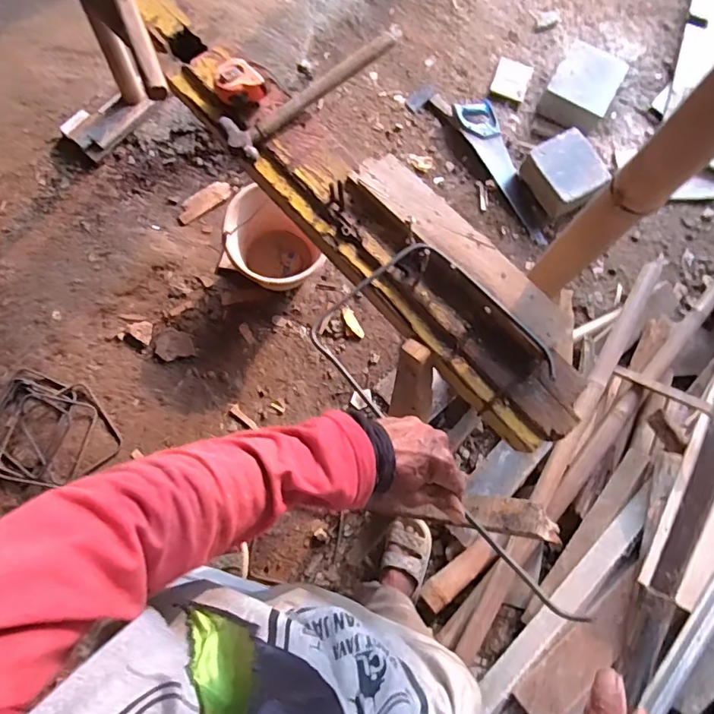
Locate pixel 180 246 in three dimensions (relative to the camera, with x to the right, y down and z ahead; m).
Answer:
(-0.540, -0.338, 1.542)

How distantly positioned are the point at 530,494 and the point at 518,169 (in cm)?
106.5

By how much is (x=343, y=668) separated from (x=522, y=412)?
34.9 cm

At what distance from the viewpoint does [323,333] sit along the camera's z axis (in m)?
1.511

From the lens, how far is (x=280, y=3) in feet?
5.987

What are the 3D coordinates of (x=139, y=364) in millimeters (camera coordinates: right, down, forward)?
(-637, 23, 1477)

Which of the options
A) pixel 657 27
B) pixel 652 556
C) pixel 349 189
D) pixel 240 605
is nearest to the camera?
pixel 240 605

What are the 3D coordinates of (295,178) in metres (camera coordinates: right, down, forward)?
(-0.084, -0.241, 0.682)

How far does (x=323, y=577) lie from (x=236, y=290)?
0.846 m

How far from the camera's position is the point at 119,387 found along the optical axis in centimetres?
143.8

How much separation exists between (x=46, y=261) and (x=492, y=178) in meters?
1.465

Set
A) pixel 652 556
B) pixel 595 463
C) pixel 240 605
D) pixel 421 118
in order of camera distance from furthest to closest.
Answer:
pixel 421 118 → pixel 595 463 → pixel 652 556 → pixel 240 605

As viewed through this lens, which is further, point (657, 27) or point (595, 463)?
point (657, 27)

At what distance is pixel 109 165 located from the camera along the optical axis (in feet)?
5.252

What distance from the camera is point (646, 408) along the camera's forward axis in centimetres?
135.4

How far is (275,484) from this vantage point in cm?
40.7

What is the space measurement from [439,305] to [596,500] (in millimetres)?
971

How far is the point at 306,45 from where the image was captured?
5.714 ft

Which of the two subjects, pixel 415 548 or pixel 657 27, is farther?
pixel 657 27

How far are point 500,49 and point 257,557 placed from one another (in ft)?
6.406

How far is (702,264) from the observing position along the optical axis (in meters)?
1.653

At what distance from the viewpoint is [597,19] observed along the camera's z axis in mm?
2023

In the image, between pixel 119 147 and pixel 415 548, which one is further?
pixel 119 147
